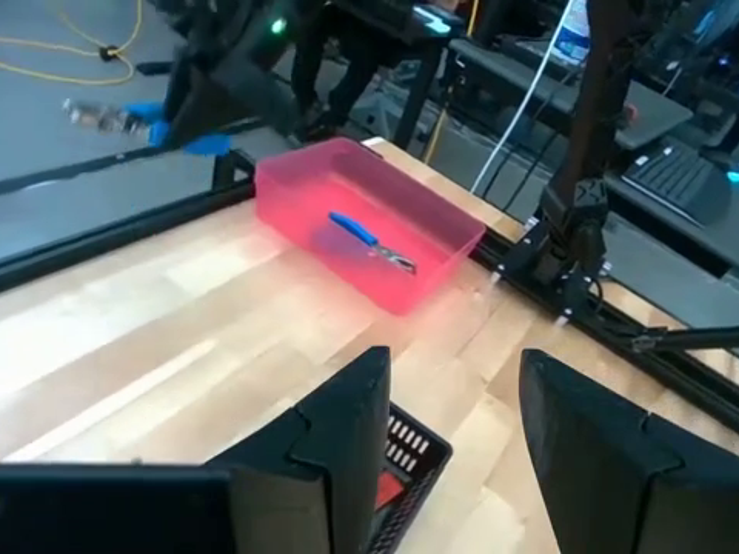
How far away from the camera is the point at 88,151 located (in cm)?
212.9

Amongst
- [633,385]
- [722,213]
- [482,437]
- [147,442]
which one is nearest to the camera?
[147,442]

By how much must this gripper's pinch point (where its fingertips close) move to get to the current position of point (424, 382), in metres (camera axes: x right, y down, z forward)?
(0.040, 0.091, 0.413)

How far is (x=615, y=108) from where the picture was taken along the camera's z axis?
1.677 feet

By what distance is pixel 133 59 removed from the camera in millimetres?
2888

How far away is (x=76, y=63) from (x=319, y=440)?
318.7 centimetres

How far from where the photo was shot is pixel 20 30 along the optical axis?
8.949ft

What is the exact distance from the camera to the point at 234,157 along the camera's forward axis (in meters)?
0.689

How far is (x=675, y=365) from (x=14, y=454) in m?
0.727

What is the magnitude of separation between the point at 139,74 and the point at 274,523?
3.244 metres

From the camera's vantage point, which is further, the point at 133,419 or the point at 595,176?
the point at 595,176

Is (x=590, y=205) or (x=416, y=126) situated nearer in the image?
(x=590, y=205)

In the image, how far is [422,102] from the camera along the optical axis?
2.409m

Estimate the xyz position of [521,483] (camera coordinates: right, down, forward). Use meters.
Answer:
(0.144, 0.196, 0.459)

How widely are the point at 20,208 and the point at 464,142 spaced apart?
253.4 cm

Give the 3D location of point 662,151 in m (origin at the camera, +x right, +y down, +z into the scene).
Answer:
(0.721, -0.309, 1.170)

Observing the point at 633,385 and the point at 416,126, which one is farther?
the point at 416,126

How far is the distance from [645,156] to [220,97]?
3.365 ft

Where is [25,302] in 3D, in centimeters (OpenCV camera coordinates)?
(-30.3, 2.3, 46.0)

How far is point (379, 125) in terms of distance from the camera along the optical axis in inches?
112.78

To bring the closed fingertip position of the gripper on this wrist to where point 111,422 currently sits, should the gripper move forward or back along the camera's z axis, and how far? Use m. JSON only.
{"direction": "forward", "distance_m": 0.291}

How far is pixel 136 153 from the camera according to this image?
7.259 ft

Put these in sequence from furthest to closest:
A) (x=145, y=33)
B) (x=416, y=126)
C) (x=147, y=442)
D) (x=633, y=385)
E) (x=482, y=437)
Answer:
(x=145, y=33)
(x=416, y=126)
(x=633, y=385)
(x=482, y=437)
(x=147, y=442)

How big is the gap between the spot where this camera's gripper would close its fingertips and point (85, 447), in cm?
36.9

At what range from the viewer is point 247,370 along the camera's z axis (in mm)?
472

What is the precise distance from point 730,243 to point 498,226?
1.650 ft

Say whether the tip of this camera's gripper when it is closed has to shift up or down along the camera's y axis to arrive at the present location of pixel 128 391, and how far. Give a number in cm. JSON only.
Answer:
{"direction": "down", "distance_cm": 7.4}
